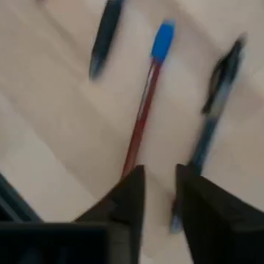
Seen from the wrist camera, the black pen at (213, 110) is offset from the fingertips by 3.9 centimetres right.
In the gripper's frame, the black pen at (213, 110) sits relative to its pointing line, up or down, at 1.5 centimetres up.
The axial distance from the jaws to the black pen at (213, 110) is 5.6 centimetres.
